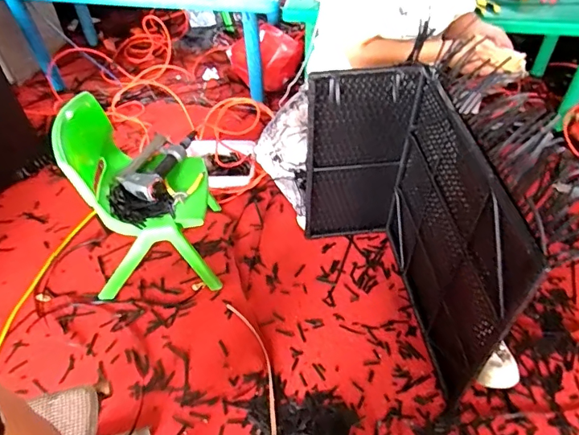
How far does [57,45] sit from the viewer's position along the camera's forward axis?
2.383 metres

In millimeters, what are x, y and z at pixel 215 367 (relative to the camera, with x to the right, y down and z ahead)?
(-200, 407, 1276)

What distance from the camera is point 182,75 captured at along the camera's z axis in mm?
2238

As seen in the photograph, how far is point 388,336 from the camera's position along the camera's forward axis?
4.372 ft

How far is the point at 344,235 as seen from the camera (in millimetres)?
1583

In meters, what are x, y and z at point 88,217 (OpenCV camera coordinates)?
(-0.693, 0.000, 1.621)

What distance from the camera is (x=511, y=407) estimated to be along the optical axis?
1199 millimetres

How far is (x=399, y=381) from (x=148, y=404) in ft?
2.154

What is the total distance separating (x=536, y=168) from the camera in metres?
0.830

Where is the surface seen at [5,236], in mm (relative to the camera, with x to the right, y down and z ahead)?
(-967, 66, 1601)

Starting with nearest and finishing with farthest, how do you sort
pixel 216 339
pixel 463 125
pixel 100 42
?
pixel 463 125, pixel 216 339, pixel 100 42

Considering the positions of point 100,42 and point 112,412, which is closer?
point 112,412

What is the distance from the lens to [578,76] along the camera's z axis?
180.4 cm

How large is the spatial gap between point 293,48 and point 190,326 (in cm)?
133.6

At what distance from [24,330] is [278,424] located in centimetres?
80.0

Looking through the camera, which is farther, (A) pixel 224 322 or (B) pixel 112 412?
(A) pixel 224 322

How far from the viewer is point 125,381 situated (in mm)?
1247

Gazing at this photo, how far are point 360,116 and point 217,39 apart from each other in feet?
5.064

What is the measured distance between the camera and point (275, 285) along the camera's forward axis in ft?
4.791

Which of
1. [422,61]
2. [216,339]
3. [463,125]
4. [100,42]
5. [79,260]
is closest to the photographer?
[463,125]

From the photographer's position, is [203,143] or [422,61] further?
[203,143]

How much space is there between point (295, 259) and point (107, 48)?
1.741 meters

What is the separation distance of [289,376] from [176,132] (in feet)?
3.936
